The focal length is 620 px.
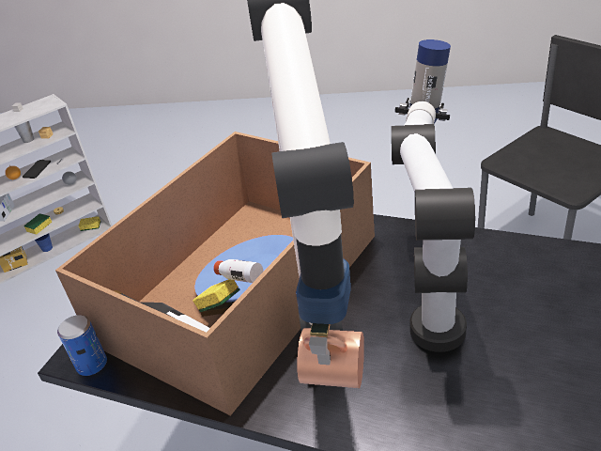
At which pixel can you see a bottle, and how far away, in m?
(238,270), 1.241 m

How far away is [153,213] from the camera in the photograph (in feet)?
4.69

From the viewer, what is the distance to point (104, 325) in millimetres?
1269

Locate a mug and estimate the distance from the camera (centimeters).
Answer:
[340, 360], 81.0 centimeters

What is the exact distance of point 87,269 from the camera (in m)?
1.30

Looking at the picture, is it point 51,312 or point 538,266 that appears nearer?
point 538,266

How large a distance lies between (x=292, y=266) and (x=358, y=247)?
0.30 metres

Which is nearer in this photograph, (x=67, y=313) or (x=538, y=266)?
(x=538, y=266)

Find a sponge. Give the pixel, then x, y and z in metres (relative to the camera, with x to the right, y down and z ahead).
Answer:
[216,295], at (-0.171, 0.142, 1.255)

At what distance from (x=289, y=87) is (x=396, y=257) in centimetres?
84.5

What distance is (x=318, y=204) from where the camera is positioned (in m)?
0.66

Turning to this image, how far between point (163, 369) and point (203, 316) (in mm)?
194

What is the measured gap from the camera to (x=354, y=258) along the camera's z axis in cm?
149.1

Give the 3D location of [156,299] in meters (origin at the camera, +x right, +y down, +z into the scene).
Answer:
(-0.341, 0.175, 1.464)

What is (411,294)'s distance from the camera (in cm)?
138.5

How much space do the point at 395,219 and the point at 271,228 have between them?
325 mm

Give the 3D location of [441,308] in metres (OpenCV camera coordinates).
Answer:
(0.275, 0.161, 1.202)

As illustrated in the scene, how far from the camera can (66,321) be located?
126.4 centimetres

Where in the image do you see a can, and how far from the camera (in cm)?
(82, 345), 124.8 cm

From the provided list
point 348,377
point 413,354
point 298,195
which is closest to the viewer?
point 298,195

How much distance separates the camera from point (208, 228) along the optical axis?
1.62 meters
